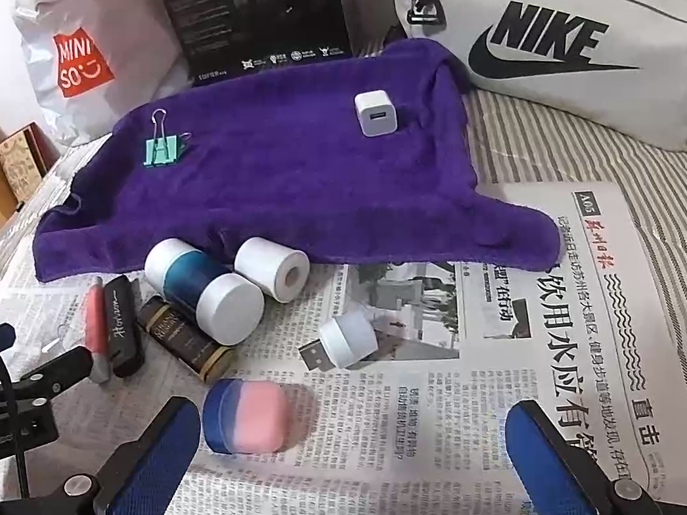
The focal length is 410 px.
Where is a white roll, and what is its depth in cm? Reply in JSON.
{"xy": [274, 268], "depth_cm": 20.5}
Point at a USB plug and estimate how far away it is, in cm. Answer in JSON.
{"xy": [341, 339], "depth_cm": 18.1}
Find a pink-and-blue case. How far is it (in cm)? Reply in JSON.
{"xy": [247, 416], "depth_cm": 16.7}
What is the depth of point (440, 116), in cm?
26.4
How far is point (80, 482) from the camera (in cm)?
6.5
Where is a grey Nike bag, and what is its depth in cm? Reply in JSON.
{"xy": [596, 21], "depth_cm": 21.2}
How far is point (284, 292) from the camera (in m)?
0.215
